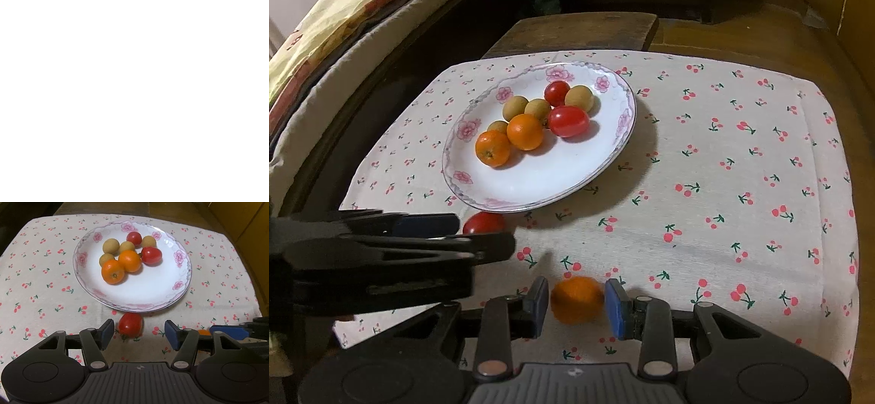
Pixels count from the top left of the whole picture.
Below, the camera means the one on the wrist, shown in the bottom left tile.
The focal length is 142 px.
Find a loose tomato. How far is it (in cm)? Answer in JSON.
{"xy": [130, 326], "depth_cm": 16.3}
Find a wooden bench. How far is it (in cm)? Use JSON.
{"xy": [105, 205], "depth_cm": 35.0}
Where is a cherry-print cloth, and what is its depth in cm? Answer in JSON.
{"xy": [36, 285], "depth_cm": 18.5}
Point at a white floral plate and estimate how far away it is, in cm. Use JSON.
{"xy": [140, 298], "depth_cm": 20.4}
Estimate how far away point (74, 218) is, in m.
0.283
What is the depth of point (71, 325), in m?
0.171
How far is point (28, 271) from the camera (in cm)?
19.3
